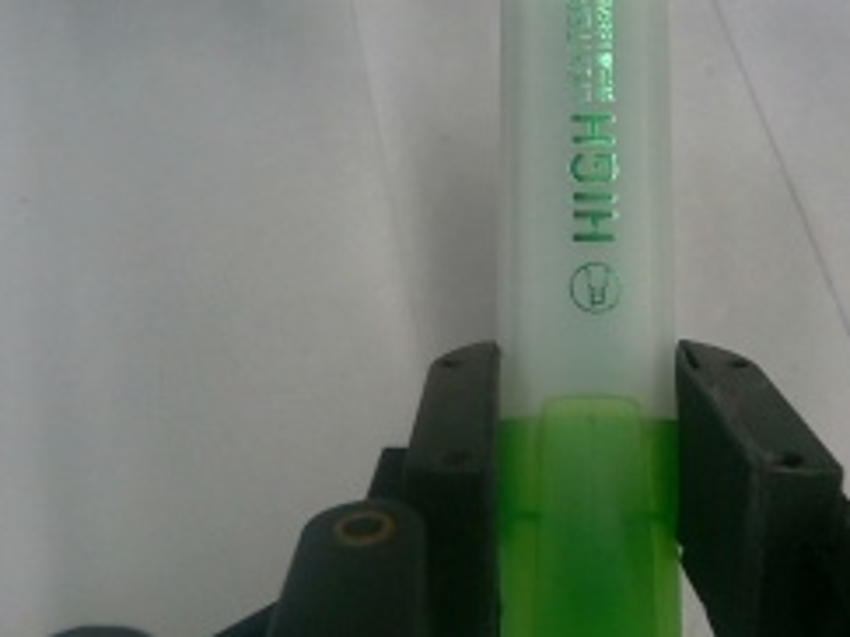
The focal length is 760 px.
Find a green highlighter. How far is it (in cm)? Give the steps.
Position in the image: (589, 582)
Opposite edges: (501, 339), (673, 339)
Size in the image = 673 - 501 = 172 px
Actual size ≈ 2.0 cm
Depth = focal length * actual size / size in the image = 760 * 2.0 / 172 = 8.8 cm
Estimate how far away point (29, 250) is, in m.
0.174
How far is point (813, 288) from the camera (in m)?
0.170
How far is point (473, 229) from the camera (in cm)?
17.6
